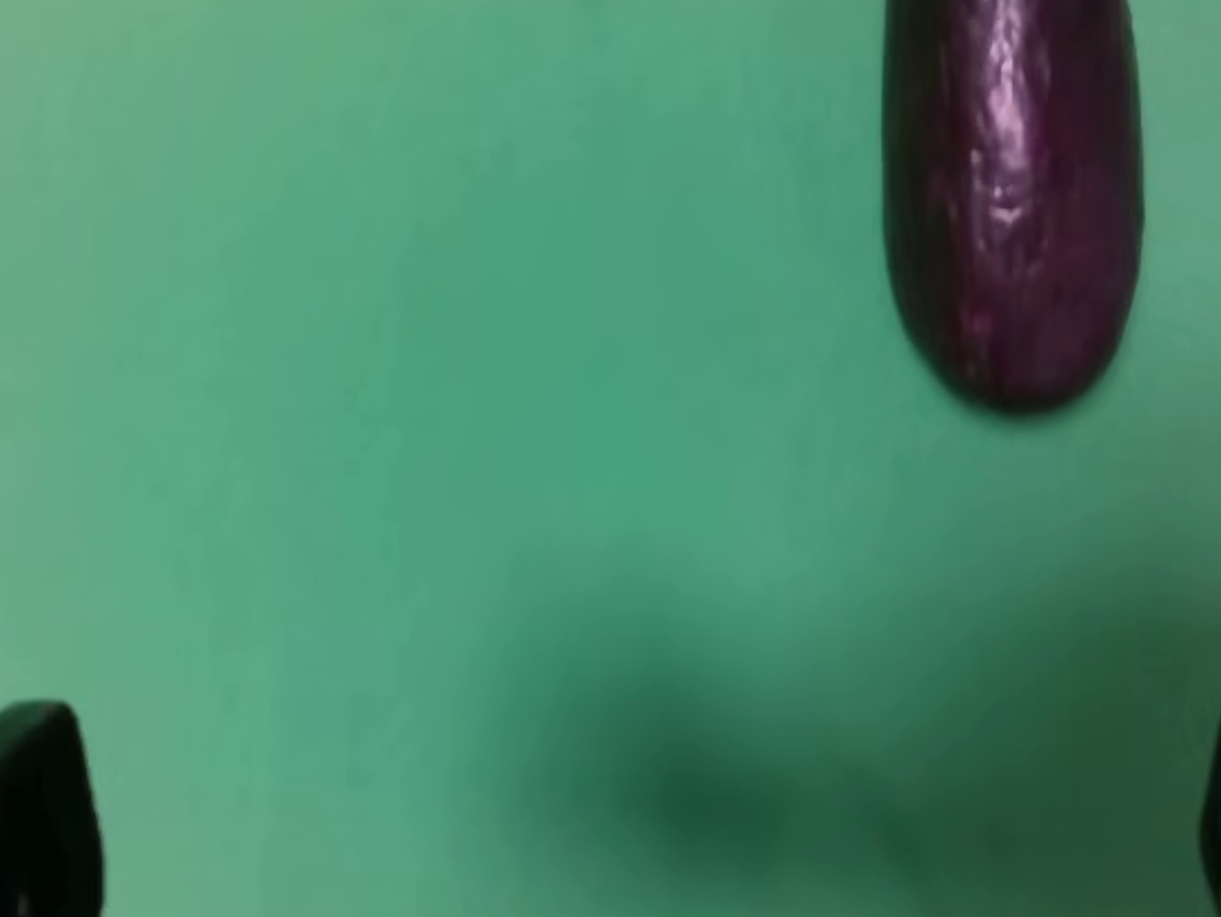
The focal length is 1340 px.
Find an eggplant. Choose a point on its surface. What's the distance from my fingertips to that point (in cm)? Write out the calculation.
Where the fingertips would meet: at (634, 783), depth ≈ 12.4 cm
Eggplant: at (1013, 140), depth ≈ 24.2 cm
Forward = object depth - fingertip depth = 24.2 - 12.4 = 11.8 cm
Right of the fingertips ≈ 7.1 cm
Down from the fingertips ≈ -8.6 cm
Total distance = √(forward² + right² + down²) = √(11.8² + 7.1² + (-8.6)²) = 16.2 cm
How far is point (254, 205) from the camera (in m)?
0.26
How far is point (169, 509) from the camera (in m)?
0.27
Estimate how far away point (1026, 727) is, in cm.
28.8
